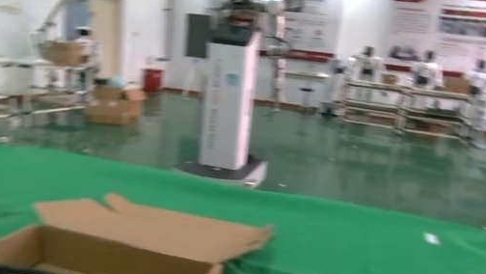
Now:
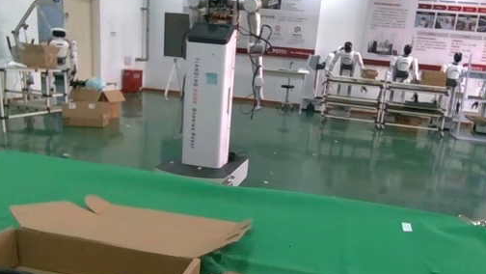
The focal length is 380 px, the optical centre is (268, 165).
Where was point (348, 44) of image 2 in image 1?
[369, 49]
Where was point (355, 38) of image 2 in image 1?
[376, 42]
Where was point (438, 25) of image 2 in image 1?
[462, 31]
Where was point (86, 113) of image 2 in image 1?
[107, 110]
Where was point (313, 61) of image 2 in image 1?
[333, 65]
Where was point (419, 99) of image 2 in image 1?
[441, 106]
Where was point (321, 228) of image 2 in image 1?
[343, 236]
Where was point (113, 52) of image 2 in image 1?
[135, 51]
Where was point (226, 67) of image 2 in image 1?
[246, 68]
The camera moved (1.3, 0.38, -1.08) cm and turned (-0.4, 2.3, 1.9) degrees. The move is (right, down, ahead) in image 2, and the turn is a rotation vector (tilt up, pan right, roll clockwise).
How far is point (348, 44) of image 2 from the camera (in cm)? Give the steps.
In image 1: (369, 49)
Lens distortion: small
Corrected for the turn = (369, 49) rotated by (0.4, -2.3, -1.9) degrees = (349, 44)
Parallax in x = 349 - 348 = 1 px, too small to triangulate
Depth by eye: about 599.3 cm
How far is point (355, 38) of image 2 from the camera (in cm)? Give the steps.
In image 1: (376, 42)
Lens distortion: small
Corrected for the turn = (376, 42) rotated by (0.4, -2.3, -1.9) degrees = (356, 37)
Parallax in x = 356 - 355 = 1 px, too small to triangulate
Depth by eye: about 627.1 cm
